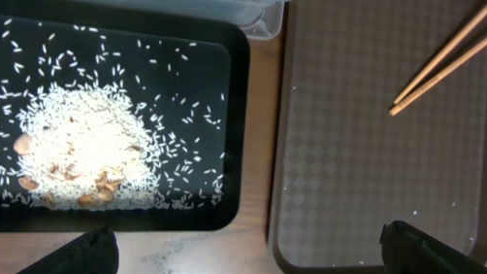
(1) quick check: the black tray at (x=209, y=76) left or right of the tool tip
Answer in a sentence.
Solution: The black tray at (x=209, y=76) is positioned to the gripper's left.
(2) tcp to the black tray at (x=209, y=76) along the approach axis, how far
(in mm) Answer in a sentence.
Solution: Ignoring sideways offset, the black tray at (x=209, y=76) is ahead of the fingertips along the approach axis by 236 mm.
